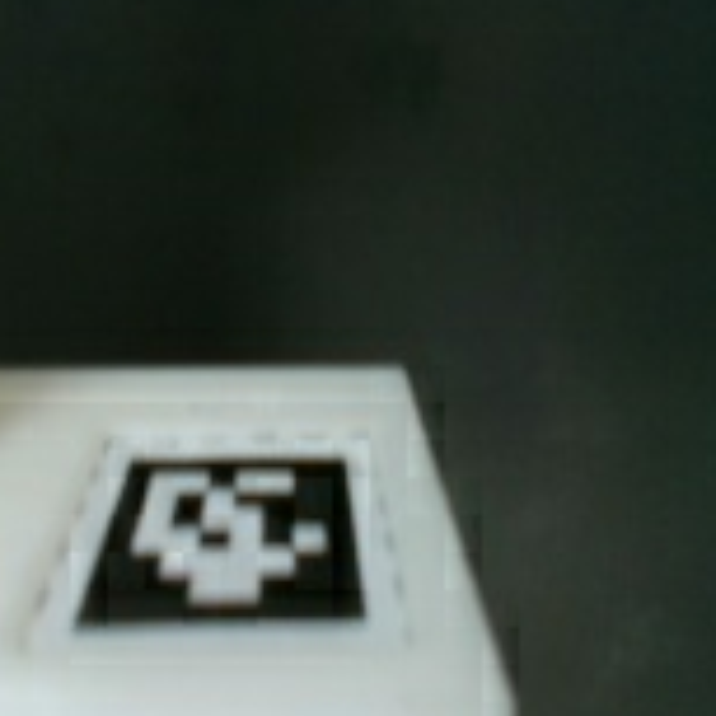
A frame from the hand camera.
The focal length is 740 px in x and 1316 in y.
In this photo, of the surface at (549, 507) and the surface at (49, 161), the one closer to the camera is the surface at (49, 161).
